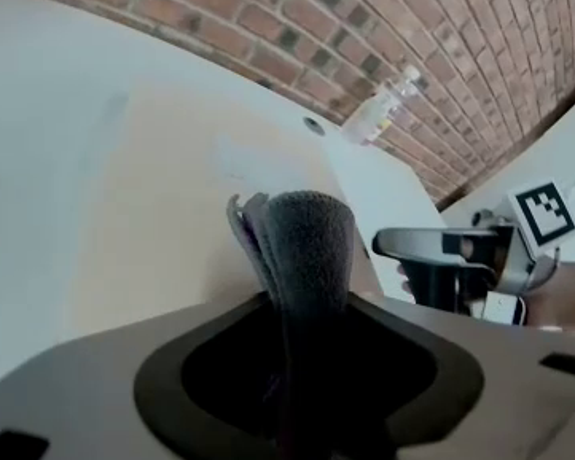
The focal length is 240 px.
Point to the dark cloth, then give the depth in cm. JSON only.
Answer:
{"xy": [311, 249], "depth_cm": 8.8}

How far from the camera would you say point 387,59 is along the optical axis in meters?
0.43

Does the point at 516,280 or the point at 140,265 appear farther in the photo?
the point at 516,280

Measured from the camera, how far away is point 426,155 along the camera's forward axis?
781 millimetres

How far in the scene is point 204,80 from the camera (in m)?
0.34

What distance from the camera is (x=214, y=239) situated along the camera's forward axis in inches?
6.06

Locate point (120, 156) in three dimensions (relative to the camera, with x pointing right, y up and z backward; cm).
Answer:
(-11.4, 4.5, -14.1)

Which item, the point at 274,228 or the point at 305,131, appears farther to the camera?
the point at 305,131

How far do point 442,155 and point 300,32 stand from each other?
0.74 m

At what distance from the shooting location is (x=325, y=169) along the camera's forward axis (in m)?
0.29

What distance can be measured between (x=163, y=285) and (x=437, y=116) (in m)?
0.82

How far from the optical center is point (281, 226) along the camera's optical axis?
90mm

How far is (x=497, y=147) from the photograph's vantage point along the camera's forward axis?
0.82 metres

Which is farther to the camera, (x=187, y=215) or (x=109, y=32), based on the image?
(x=109, y=32)

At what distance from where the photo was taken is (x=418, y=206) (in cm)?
59.2

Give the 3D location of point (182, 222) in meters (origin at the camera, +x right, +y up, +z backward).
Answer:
(-0.066, 0.003, -0.147)

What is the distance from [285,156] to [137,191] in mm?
157

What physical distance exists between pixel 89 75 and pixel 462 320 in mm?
404
